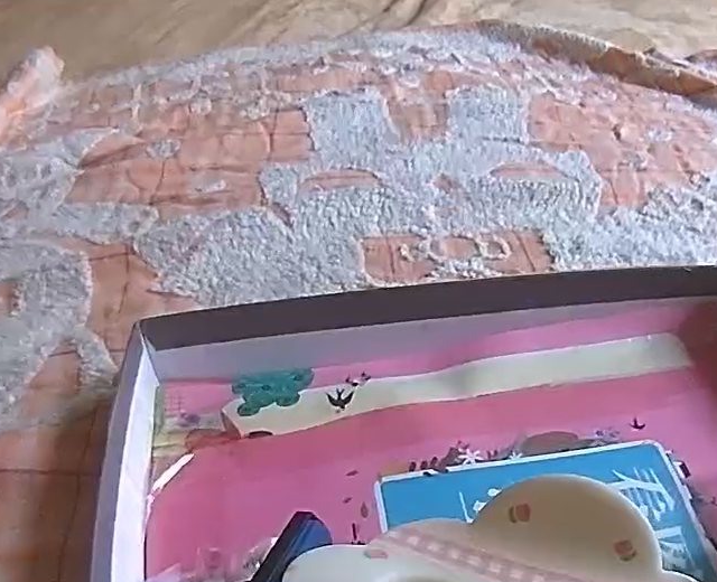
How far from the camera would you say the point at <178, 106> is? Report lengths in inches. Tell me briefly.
The point at <178, 106> is at a depth of 22.8 in.

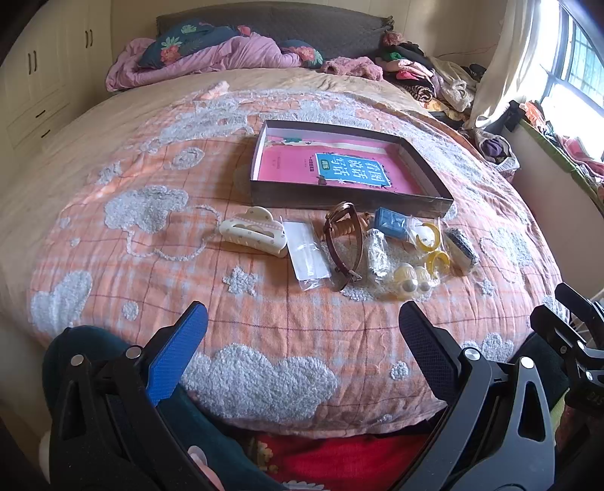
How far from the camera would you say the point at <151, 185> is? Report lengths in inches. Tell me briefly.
The point at <151, 185> is at a depth of 12.2 in.

